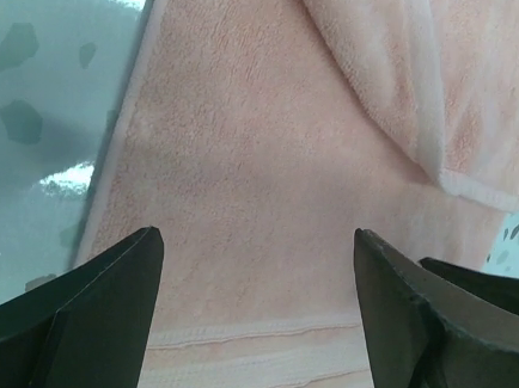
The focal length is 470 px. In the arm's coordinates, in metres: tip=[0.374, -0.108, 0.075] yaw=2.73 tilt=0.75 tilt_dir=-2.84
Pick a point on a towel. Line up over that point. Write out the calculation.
Towel: at (264, 141)
Spot straight below the gripper: (175, 173)
Offset right in the image ~ 0.045 m
Offset up in the image ~ 0.004 m
Image right, in the arm's axes = (cos(yaw), sin(yaw)) = (cos(2.73), sin(2.73)) = (-0.916, 0.400)
Image up, in the arm's axes = (-sin(yaw), cos(yaw)) = (-0.400, -0.916)
Move = offset right * image right + offset up * image up = 0.045 * (-0.916, 0.400) + 0.004 * (-0.400, -0.916) = (-0.043, 0.014) m
Goal = tip + move = (0.374, -0.108) + (-0.043, 0.014) = (0.331, -0.094) m
Length of the move = sqrt((-0.043)**2 + 0.014**2) = 0.045 m
Lined up before moving (within 0.02 m)? 0.045 >= 0.02, so no
